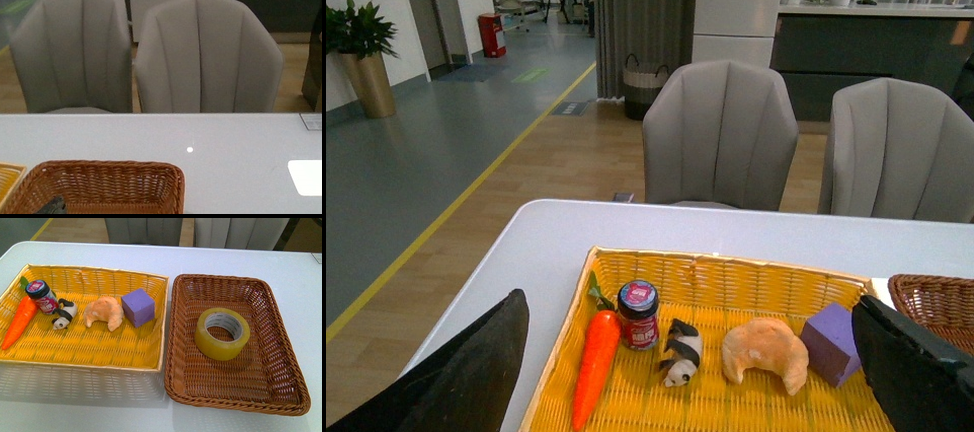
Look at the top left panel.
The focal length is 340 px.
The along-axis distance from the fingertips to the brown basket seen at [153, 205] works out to 33.1 centimetres.
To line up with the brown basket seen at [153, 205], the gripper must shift left.
